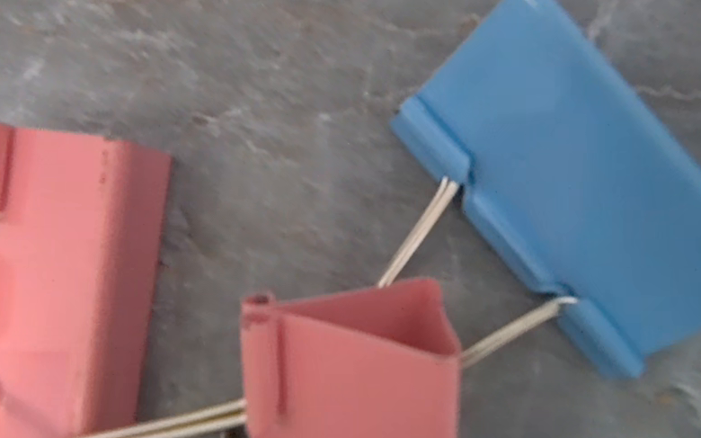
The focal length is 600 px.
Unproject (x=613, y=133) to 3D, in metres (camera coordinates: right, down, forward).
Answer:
(0.035, -0.011, 0.082)

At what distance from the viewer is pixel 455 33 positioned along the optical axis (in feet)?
0.323

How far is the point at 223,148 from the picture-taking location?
0.323 feet

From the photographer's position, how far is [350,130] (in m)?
0.099

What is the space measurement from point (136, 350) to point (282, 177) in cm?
3.4

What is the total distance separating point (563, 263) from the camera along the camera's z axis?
0.290ft

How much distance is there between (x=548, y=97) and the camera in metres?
0.082

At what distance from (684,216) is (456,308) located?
0.035 meters

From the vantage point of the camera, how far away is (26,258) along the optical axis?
0.085 meters

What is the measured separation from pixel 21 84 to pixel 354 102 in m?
0.055

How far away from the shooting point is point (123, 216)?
0.277 ft

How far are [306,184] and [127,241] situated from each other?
29mm

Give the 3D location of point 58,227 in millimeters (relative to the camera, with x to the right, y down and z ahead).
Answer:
(-41, 1, 83)

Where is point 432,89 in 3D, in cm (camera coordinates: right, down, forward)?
(1.2, -1.7, 8.8)

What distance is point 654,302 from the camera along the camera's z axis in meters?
0.085

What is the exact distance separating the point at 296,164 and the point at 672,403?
0.070 metres

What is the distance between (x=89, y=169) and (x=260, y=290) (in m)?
0.032

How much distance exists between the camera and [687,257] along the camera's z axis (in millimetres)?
82
